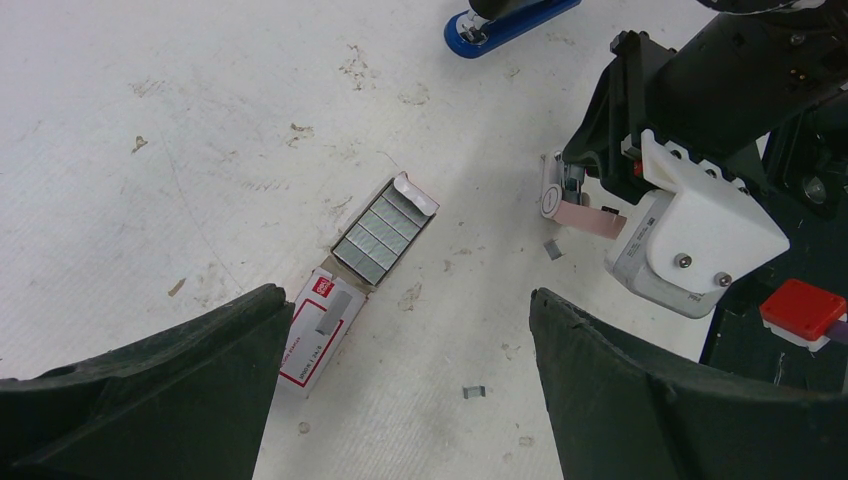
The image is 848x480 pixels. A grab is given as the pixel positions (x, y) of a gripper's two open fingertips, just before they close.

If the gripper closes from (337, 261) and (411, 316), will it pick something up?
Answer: No

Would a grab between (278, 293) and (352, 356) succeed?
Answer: Yes

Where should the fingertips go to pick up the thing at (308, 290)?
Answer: [[274, 309], [351, 355]]

